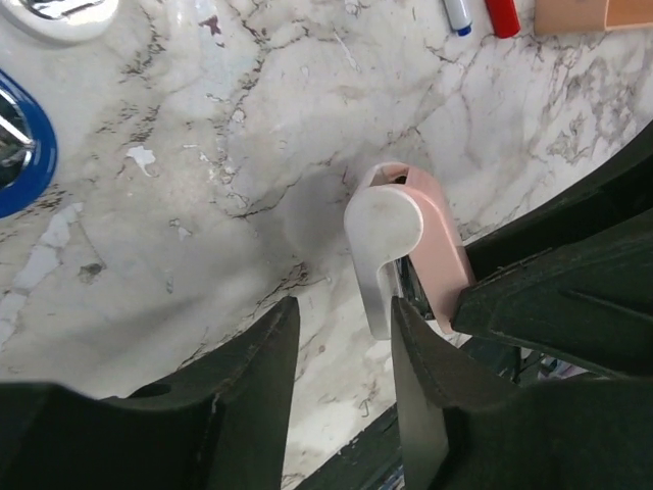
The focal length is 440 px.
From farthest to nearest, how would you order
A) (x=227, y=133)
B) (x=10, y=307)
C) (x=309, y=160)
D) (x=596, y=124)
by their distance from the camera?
(x=596, y=124), (x=309, y=160), (x=227, y=133), (x=10, y=307)

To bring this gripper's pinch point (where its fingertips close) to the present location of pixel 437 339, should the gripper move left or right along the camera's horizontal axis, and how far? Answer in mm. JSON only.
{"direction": "right", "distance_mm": 20}

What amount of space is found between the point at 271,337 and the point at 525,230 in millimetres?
104

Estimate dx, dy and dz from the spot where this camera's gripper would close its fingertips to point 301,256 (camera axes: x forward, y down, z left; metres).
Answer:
(0.041, -0.016, 0.016)

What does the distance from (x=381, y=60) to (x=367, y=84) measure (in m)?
0.013

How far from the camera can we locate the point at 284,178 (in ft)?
0.571

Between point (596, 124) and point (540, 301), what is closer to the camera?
point (540, 301)

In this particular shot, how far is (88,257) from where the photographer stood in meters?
0.136

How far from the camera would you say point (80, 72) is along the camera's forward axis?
0.123m

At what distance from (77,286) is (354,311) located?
0.124 metres

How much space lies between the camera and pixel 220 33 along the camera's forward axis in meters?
0.144

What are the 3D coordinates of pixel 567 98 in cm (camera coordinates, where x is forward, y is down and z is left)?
(32.5, -11.3, -18.6)

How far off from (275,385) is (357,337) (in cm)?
12.5

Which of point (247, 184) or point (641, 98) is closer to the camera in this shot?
point (247, 184)

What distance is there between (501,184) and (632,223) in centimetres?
17.5

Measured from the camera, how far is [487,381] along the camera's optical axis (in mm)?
76

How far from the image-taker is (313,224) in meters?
0.190

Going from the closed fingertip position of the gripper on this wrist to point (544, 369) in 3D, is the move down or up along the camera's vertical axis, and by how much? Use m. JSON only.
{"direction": "down", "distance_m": 0.105}

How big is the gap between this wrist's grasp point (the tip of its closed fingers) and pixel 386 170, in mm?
49

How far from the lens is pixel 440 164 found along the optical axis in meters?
0.239

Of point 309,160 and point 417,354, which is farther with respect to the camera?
point 309,160

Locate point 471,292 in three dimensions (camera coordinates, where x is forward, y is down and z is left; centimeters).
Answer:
(14.4, 1.6, -4.9)

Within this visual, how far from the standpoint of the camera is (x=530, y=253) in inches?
6.24

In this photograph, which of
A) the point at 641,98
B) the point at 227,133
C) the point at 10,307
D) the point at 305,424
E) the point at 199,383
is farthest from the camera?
the point at 641,98

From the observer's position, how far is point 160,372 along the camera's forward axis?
0.160 m

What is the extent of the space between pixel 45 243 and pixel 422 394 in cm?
11.1

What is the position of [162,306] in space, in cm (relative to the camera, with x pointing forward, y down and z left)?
(15.5, 2.1, 5.5)
